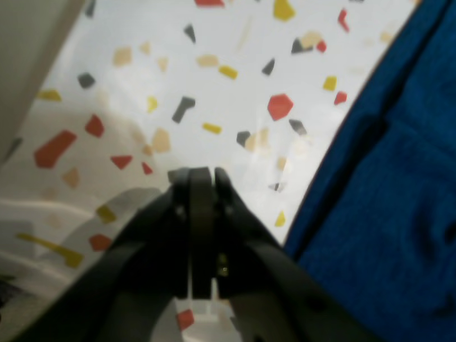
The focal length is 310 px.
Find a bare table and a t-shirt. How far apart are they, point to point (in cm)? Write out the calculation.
Bare table: at (198, 73), depth ≈ 15.5 cm
T-shirt: at (451, 225), depth ≈ 15.9 cm
Difference across the image ≈ 15.4 cm
Depth difference = 15.9 - 15.5 = 0.4 cm
Distance = sqrt(difference across the image^2 + depth difference^2) = sqrt(15.4^2 + 0.4^2) = 15.4 cm
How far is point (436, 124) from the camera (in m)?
0.160
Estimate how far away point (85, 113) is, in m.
0.143
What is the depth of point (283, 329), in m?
0.064
